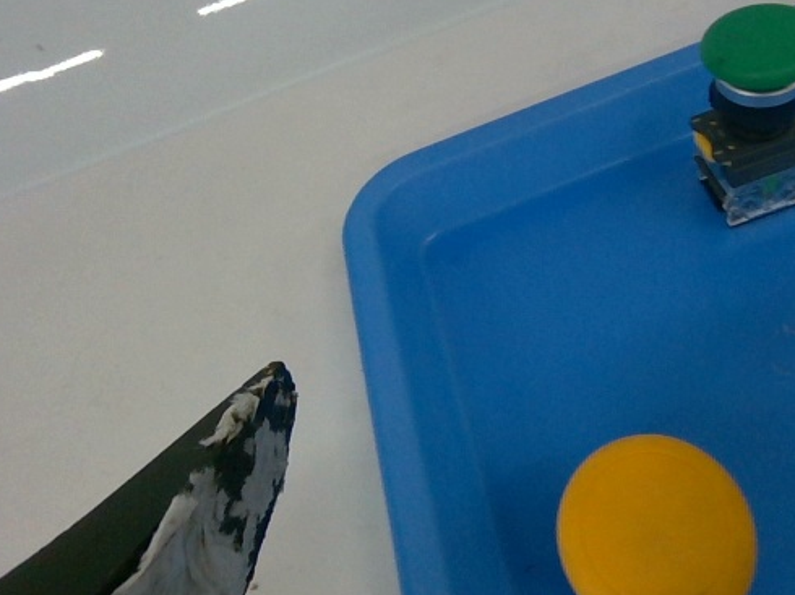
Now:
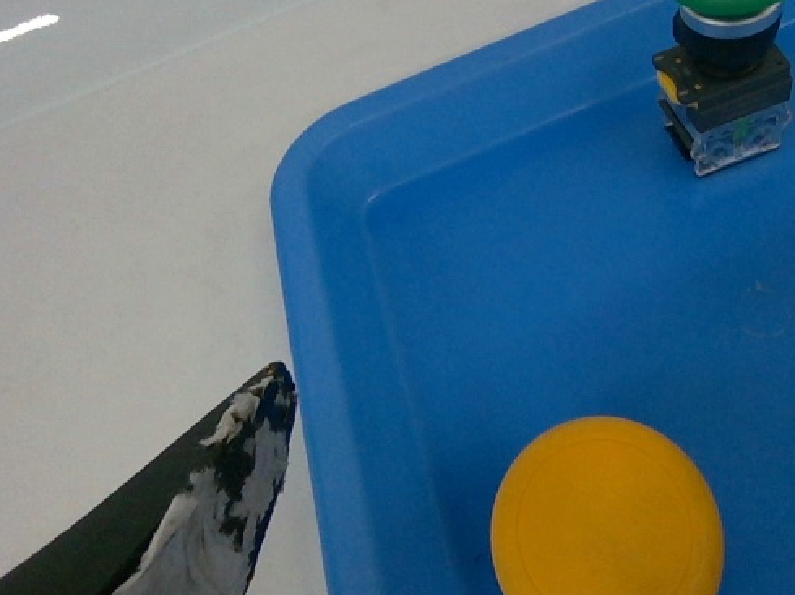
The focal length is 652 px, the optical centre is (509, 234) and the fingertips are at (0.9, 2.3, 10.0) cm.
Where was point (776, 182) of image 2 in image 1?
out of view
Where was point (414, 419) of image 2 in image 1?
[471, 439]
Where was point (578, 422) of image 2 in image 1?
[630, 438]
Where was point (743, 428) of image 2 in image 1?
[774, 455]
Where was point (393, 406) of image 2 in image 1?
[452, 427]
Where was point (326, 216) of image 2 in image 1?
[392, 254]
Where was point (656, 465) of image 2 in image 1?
[698, 475]
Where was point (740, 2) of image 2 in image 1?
[770, 77]
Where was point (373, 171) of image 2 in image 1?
[433, 214]
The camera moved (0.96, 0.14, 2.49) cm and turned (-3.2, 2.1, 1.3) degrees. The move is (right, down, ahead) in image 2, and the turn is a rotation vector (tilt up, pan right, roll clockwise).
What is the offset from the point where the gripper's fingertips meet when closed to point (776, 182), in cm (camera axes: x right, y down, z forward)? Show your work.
In image 1: out of view, so can't triangulate
Estimated depth ≈ 22.8 cm
Right of the camera = (x − centre x) × depth / focal length = (776 − 509) × 22.8 / 652 = 9.3 cm
Down from the camera = (y − centre y) × depth / focal length = (182 − 234) × 22.8 / 652 = -1.8 cm
From the fingertips = (right, down, depth) − fingertips = (9.3, -1.8, 22.8) − (0.9, 2.3, 10.0) = (8.4, -4.1, 12.8) cm
Between the fingers? no
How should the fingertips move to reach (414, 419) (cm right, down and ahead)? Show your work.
In image 1: (471, 439)
Lens distortion: small
Without the rotation = (471, 439) rotated by (3.2, -2.1, -1.3) degrees = (452, 401)
Parallax in x = 452 − 414 = 38 px
Pixels from centre = 452 − 509 = -57 px
Depth = (focal length × move right − pixels from centre × move ahead) / parallax = (652 × 0.96 − (-57) × 2.49) / 38 = (625.92 − (-141.93)) / 38 = 767.85 / 38 = 20.2 cm
Right of the camera = (x − centre x) × depth / focal length = (414 − 509) × 20.2 / 652 = -2.9 cm
Down from the camera = (y − centre y) × depth / focal length = (419 − 234) × 20.2 / 652 = 5.7 cm
From the fingertips = (right, down, depth) − fingertips = (-2.9, 5.7, 20.2) − (0.9, 2.3, 10.0) = (-3.8, 3.4, 10.2) cm
Between the fingers? no
